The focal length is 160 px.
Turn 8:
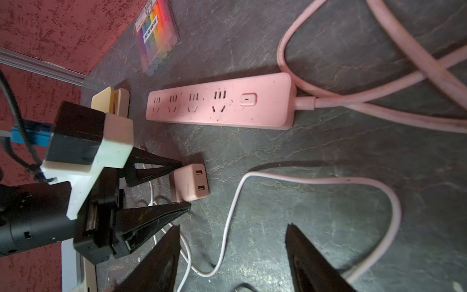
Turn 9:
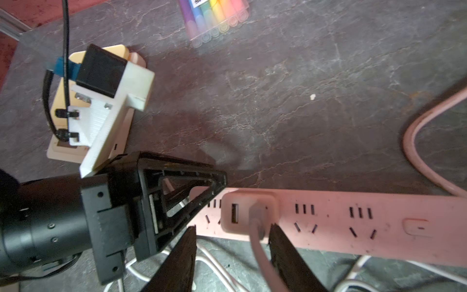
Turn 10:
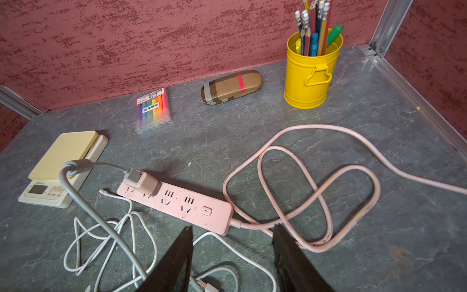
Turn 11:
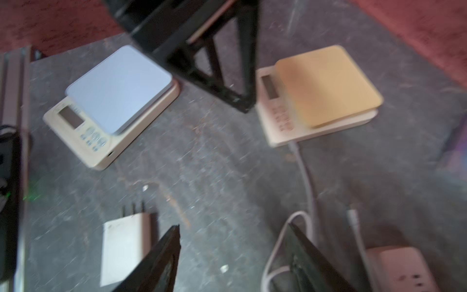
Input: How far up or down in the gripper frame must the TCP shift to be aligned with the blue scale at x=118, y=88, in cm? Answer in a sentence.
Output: Nudge it 4.4 cm up.
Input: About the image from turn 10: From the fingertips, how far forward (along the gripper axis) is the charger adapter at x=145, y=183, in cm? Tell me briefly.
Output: 14.8 cm in the pointing direction.
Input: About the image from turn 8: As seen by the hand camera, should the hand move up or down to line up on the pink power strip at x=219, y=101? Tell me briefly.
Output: Needs to go up.
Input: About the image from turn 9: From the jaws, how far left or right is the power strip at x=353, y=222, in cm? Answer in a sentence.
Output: It's 9.6 cm to the right.
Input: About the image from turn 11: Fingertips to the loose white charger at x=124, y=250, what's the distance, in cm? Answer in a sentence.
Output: The loose white charger at x=124, y=250 is 15.9 cm away.
